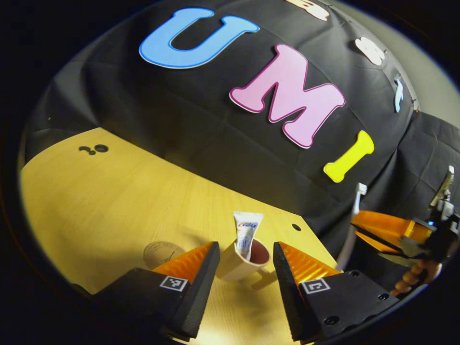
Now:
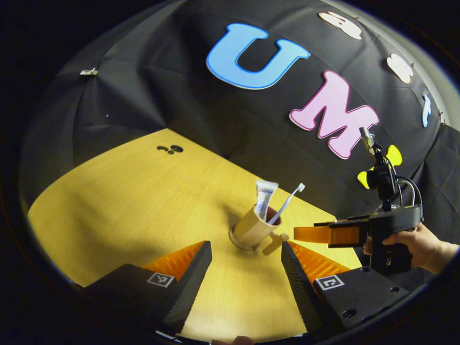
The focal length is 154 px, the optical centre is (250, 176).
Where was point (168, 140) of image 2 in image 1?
[94, 140]
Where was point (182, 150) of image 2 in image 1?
[107, 149]
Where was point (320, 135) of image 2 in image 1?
[272, 119]
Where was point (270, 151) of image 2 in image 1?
[209, 143]
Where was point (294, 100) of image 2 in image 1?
[236, 77]
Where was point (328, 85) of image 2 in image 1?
[280, 59]
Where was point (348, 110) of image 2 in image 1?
[306, 88]
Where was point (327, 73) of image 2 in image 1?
[280, 46]
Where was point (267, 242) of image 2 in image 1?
hidden
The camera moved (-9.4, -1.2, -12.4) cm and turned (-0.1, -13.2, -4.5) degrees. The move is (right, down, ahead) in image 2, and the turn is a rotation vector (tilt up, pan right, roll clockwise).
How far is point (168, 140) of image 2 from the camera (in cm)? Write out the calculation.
In image 1: (94, 140)
Lens distortion: too large to triangulate
Depth ~ 53.9 cm
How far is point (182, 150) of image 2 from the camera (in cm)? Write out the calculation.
In image 1: (107, 149)
Lens distortion: too large to triangulate
Depth ~ 53.5 cm
